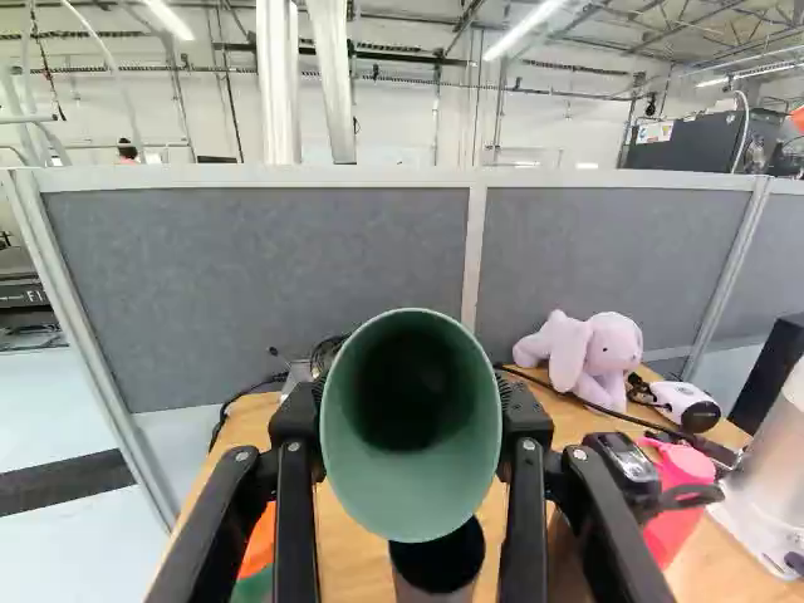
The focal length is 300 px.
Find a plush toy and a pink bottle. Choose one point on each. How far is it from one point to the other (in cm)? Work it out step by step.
Plush toy: pixel (593, 352), depth ≈ 63.1 cm
Pink bottle: pixel (682, 465), depth ≈ 34.4 cm
Difference across the image ≈ 11.6 cm
Depth difference = 63.1 - 34.4 = 28.7 cm
Distance = sqrt(difference across the image^2 + depth difference^2) = sqrt(11.6^2 + 28.7^2) = 31.0 cm
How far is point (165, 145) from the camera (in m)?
4.348
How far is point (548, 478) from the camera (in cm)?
11.5
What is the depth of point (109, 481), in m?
1.270
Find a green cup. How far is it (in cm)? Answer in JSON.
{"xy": [411, 420], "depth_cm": 19.0}
